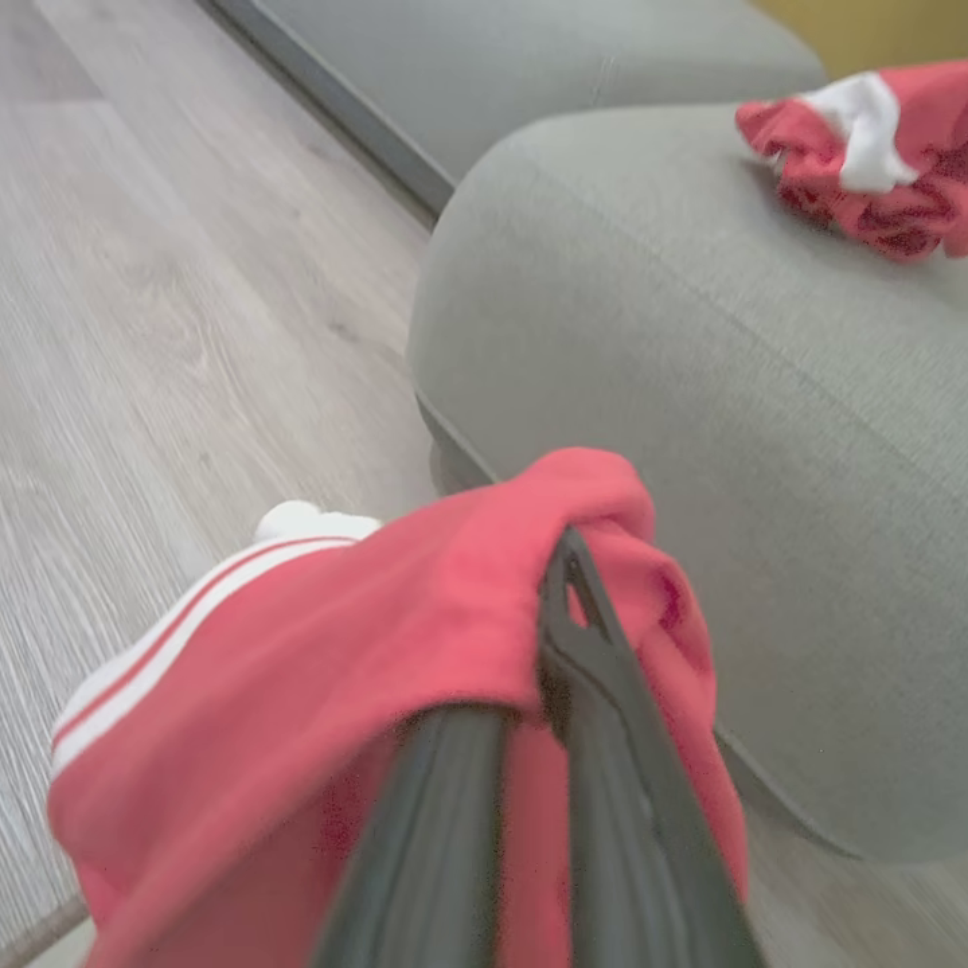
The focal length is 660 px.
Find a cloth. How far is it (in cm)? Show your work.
Position in the image: (917, 149)
Edges: (897, 69), (920, 259)
Size in pixels = sqrt((920 - 897)**2 + (259 - 69)**2) = 191 px
Real size ~ 10.9 cm
Depth = focal length * real size / size in pixels = 660 * 10.9 / 191 = 37.7 cm
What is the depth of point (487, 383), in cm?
49.8
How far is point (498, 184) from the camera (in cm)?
46.0
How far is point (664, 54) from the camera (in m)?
0.708
